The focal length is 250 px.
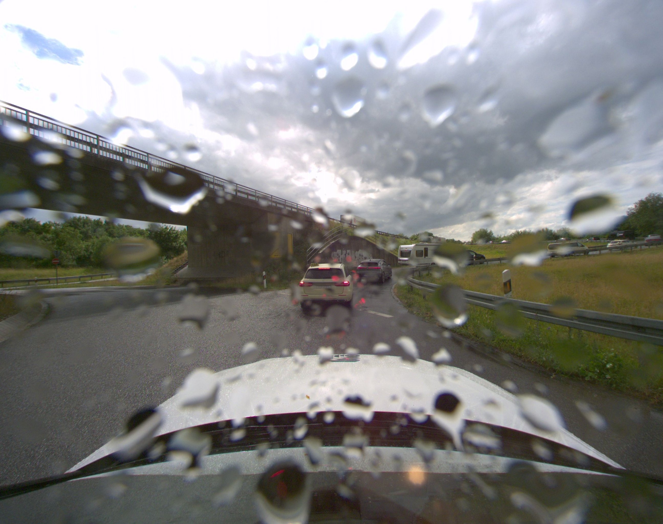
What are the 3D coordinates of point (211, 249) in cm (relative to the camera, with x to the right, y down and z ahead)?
(-1314, -116, 2617)

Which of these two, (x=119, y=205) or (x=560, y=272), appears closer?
(x=119, y=205)

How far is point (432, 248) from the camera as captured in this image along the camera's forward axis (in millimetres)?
26190

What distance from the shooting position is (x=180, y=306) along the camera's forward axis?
29.5 ft

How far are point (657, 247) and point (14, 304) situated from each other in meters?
59.3

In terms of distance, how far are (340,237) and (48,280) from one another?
36.4 metres

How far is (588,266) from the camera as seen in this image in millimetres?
19618

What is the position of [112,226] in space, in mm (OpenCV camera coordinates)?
(-67811, -10249, 75125)

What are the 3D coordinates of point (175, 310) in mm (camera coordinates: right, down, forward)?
(-5260, 1611, 8126)

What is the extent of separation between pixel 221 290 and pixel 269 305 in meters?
7.69

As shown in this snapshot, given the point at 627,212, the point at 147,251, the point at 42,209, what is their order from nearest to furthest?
1. the point at 42,209
2. the point at 147,251
3. the point at 627,212

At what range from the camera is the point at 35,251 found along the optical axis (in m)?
44.6

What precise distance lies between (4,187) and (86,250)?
173 ft

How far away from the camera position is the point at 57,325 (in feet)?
21.0

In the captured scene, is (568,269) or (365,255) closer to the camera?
(568,269)

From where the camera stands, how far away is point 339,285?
7737mm

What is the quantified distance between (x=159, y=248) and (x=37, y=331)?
7364 centimetres

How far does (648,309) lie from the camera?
25.0 ft

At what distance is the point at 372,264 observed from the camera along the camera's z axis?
15586 millimetres

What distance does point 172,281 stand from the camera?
25.0 metres

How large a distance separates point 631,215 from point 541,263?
239 feet

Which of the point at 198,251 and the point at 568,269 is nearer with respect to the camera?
the point at 568,269

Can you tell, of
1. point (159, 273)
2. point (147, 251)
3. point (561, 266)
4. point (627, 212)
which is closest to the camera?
point (561, 266)
